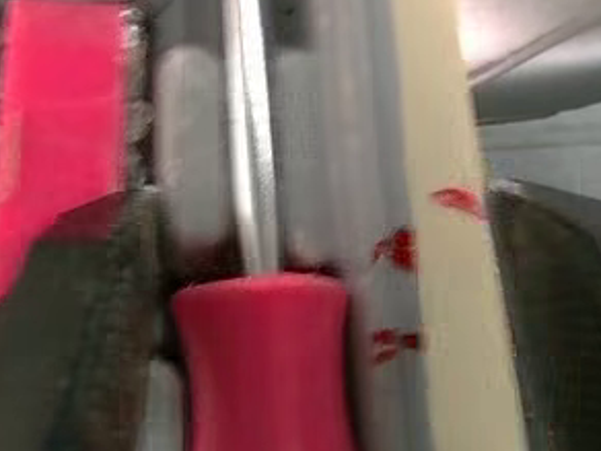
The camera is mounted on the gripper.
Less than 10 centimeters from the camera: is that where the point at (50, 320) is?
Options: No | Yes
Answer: Yes
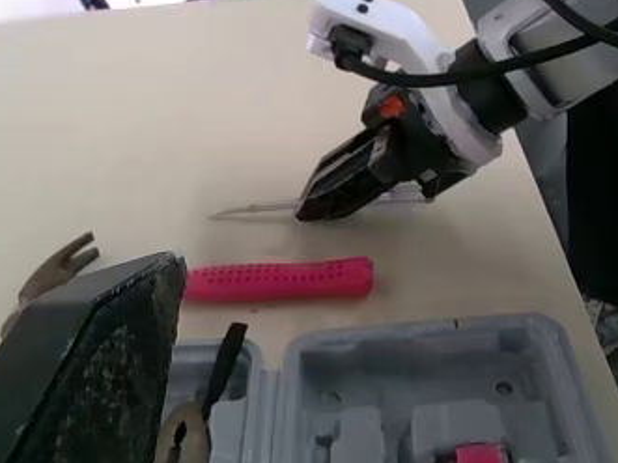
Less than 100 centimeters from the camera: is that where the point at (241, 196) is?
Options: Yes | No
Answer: Yes
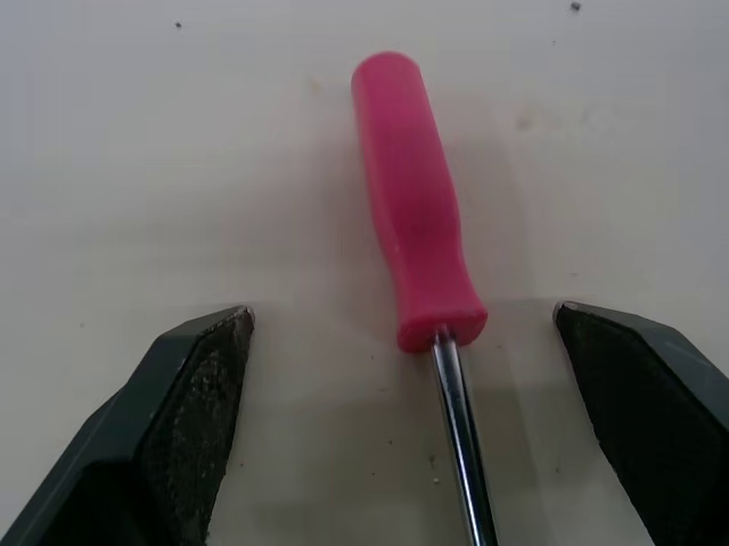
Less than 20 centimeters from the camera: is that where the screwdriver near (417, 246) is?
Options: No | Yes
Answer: Yes
